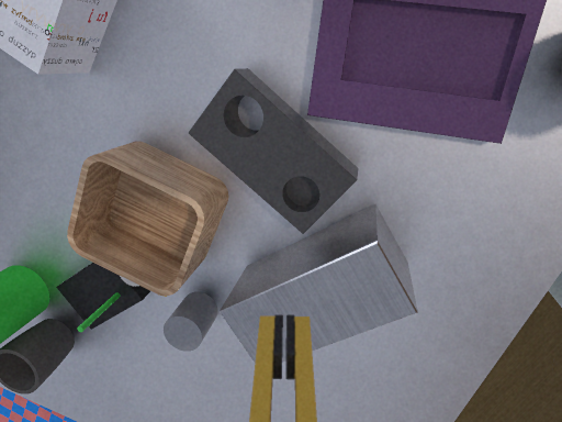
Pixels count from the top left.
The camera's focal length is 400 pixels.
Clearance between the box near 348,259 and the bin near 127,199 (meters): 0.03 m
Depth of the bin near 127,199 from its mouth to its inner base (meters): 0.04 m
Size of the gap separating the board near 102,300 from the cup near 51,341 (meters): 0.03 m
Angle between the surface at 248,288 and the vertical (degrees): 0°
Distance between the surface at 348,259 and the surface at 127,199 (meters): 0.18 m
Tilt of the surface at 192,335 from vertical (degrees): 90°
